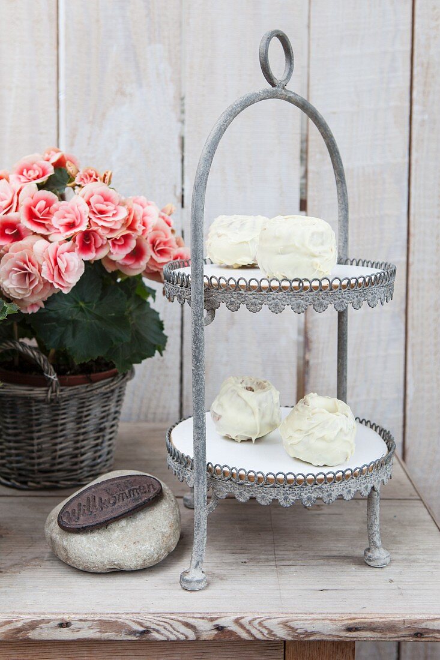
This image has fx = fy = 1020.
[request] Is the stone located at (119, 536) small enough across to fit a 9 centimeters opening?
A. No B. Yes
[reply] A.
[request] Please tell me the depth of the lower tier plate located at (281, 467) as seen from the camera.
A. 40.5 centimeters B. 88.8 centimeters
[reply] B.
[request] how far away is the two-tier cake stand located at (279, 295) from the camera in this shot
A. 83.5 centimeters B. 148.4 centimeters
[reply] A.
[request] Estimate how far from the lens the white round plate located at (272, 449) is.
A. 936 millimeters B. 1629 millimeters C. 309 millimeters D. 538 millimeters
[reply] A.
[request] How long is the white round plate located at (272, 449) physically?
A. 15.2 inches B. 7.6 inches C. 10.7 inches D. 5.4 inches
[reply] B.
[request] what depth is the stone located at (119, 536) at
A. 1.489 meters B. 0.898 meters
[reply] B.
